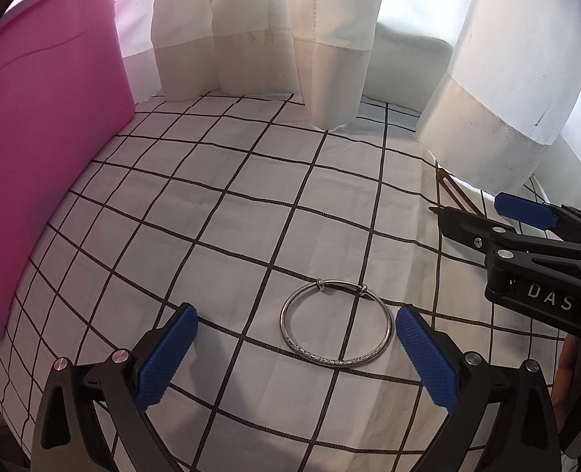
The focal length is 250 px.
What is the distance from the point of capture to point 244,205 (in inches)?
5.76

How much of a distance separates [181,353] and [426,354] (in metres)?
0.10

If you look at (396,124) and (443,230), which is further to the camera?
(396,124)

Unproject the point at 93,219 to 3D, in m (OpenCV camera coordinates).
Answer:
(-0.152, -0.013, 0.143)

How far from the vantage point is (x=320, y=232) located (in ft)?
0.45

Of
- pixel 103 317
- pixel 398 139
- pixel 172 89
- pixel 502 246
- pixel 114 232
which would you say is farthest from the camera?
pixel 172 89

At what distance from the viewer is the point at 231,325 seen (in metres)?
0.11

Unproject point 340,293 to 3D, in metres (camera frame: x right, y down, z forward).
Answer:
(0.025, 0.029, 0.119)

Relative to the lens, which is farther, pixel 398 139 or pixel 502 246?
pixel 398 139

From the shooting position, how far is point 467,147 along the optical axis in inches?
5.27

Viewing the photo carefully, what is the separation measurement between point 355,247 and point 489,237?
2.90 inches

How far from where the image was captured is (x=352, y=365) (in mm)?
101

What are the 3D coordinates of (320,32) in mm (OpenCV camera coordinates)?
(19, -134, 119)

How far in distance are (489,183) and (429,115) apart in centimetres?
7.3

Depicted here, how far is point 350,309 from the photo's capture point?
11.5 cm

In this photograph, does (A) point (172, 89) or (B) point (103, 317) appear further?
(A) point (172, 89)

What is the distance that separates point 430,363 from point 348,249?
0.07m

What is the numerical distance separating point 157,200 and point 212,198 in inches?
1.64

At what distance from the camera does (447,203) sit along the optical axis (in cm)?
14.9

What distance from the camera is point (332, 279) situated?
12.0 centimetres

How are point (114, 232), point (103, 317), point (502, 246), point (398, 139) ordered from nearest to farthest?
point (502, 246) < point (103, 317) < point (114, 232) < point (398, 139)

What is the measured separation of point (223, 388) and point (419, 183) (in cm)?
17.5

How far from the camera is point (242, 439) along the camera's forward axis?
0.08 meters
